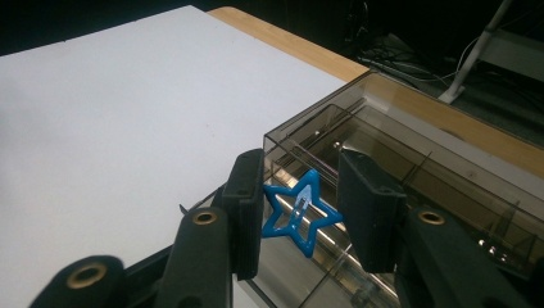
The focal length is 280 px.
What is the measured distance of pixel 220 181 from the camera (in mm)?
282

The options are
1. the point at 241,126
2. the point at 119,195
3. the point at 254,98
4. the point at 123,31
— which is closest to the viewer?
the point at 119,195

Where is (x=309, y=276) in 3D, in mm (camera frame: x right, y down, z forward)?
(31, 98, 222)

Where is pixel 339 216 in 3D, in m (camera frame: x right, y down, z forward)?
(0.024, 0.022, 0.097)

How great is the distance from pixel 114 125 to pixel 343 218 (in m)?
0.323

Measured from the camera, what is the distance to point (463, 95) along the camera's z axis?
1591mm

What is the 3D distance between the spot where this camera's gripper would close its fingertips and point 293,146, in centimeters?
6.4

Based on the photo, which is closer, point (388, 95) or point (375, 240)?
point (375, 240)

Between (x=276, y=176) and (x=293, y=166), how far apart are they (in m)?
0.017

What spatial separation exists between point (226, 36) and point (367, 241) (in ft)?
1.627

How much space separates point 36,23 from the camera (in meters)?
0.498

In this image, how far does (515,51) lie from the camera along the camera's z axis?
1200mm

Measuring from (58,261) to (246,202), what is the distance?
23.6 cm

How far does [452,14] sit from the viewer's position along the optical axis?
1.498m

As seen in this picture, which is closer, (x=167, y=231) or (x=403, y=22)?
(x=167, y=231)

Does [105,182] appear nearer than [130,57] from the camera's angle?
Yes

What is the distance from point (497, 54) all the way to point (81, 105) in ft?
5.345

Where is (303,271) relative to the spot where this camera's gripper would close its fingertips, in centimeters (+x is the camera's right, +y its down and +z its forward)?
(1.7, 8.9, 11.3)

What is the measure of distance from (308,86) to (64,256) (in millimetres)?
335

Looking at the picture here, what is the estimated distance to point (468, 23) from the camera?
1.461 meters

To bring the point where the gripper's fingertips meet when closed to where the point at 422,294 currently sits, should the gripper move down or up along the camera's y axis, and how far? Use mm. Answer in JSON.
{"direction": "down", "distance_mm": 25}

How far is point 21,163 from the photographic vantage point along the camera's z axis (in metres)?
0.287

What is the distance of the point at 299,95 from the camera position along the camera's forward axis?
1.266ft

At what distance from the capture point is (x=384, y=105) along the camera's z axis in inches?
10.00

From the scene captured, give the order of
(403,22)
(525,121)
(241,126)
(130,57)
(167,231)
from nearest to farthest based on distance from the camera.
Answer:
1. (167,231)
2. (241,126)
3. (130,57)
4. (525,121)
5. (403,22)

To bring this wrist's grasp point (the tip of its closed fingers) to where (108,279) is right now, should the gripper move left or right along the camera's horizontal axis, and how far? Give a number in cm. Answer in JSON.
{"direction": "left", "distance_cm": 3.9}

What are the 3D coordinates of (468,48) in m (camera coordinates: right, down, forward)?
(1.072, -0.574, 1.503)
